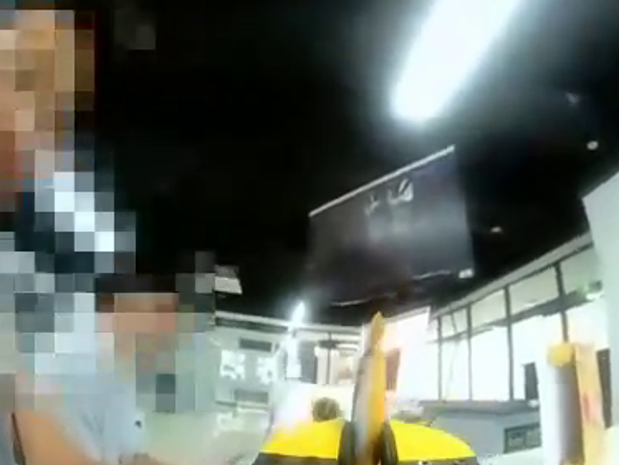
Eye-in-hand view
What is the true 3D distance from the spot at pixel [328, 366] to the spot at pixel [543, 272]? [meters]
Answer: It's about 3.086 m.
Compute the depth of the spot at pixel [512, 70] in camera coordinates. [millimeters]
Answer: Approximately 1825 mm.
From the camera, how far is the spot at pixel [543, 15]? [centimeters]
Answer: Approximately 143.9 cm.
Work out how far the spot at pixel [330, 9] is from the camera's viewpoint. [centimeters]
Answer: The camera is 171.6 cm from the spot at pixel [330, 9].
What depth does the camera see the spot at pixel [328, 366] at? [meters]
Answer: It's roughly 4.568 m from the lens.
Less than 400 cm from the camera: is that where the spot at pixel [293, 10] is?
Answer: yes
